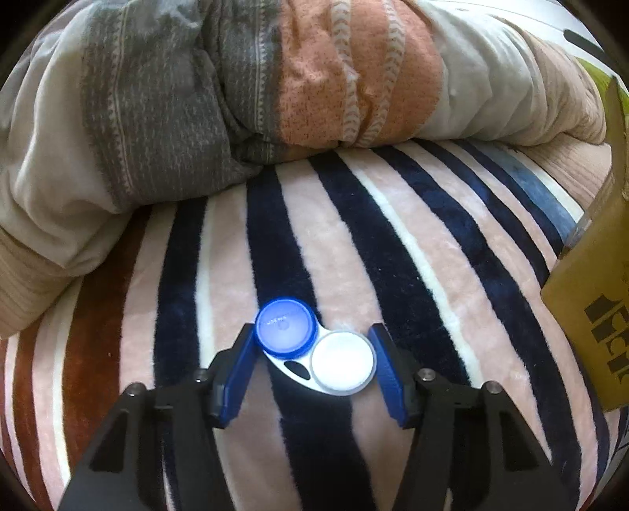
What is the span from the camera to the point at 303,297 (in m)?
0.137

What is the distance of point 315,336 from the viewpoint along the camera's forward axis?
0.344 feet

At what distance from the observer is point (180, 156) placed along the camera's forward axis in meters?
0.139

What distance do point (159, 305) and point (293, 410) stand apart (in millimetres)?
110

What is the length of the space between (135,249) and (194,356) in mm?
124

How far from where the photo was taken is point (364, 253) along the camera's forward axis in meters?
0.153

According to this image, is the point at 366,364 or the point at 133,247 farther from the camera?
the point at 133,247

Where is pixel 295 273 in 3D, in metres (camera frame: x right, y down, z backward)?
(-0.011, 0.004, -0.147)

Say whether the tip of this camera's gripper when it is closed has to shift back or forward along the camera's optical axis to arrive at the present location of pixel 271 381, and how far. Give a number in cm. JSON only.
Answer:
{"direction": "back", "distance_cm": 2.1}

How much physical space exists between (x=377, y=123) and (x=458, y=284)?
15.7 centimetres

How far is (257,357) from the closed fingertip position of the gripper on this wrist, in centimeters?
3.5

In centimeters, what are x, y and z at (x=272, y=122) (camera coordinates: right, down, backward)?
(-3.3, -11.5, -16.7)

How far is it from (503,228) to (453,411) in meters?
0.183

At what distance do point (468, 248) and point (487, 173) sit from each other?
0.142 m

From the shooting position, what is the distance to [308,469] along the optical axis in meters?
0.082

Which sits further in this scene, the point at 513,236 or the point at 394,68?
the point at 513,236

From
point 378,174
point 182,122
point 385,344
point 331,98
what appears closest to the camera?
point 385,344

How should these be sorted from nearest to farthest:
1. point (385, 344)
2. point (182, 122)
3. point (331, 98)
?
point (385, 344) < point (182, 122) < point (331, 98)

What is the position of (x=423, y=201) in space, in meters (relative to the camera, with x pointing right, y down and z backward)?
(0.091, -0.054, -0.182)

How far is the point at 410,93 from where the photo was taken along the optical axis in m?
0.155

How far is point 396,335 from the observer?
0.394 ft

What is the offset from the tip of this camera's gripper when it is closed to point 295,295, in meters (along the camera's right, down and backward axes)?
(-0.010, -0.018, -0.007)

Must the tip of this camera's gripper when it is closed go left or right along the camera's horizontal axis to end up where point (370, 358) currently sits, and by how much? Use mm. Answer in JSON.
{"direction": "right", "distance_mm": 24}

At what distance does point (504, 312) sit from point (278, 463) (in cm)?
15.9

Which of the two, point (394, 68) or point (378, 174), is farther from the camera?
point (378, 174)

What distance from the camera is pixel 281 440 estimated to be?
0.301 feet

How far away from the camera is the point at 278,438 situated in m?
0.092
